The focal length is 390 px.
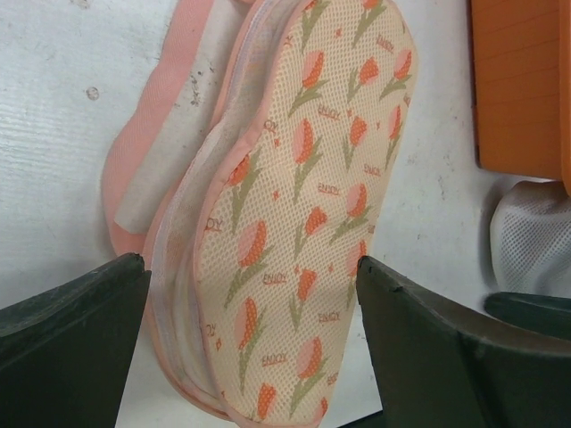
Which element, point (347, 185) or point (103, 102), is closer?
point (103, 102)

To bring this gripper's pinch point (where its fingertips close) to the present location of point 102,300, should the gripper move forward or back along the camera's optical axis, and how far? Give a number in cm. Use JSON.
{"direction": "back", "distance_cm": 4.4}

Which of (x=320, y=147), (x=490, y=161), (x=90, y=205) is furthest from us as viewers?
(x=490, y=161)

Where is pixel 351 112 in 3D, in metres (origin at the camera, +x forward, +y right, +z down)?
(0.287, 0.048, -0.074)

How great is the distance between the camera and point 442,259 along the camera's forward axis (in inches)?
17.75

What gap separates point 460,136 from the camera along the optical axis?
0.464 metres

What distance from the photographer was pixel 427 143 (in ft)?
1.367

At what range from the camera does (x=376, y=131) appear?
1.004 ft

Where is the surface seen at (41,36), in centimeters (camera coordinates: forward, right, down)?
(18.1, -11.9, -8.7)

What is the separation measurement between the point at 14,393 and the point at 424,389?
3.29 inches

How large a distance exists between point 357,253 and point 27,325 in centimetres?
24.3

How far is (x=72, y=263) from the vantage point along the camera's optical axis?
19.5 cm

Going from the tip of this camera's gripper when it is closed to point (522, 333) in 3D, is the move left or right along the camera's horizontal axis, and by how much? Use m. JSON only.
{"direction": "right", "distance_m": 0.061}

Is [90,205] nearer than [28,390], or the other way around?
[28,390]

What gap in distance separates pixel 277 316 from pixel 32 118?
0.579 ft

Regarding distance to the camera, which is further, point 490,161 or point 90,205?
point 490,161

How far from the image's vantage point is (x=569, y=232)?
431mm

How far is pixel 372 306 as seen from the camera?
12.8cm

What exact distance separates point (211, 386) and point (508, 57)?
441 millimetres

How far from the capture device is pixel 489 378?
62 mm

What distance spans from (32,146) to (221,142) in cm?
9.7

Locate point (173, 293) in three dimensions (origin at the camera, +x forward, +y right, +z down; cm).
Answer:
(19.9, -5.9, 4.2)

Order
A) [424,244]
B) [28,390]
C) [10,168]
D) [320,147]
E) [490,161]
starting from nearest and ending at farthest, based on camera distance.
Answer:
[28,390] → [10,168] → [320,147] → [424,244] → [490,161]

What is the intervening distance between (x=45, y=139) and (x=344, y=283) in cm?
21.4

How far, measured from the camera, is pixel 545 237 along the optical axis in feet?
1.480

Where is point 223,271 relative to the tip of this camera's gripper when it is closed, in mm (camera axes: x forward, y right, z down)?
(60, -20, 13)

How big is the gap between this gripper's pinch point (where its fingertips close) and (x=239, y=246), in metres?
0.070
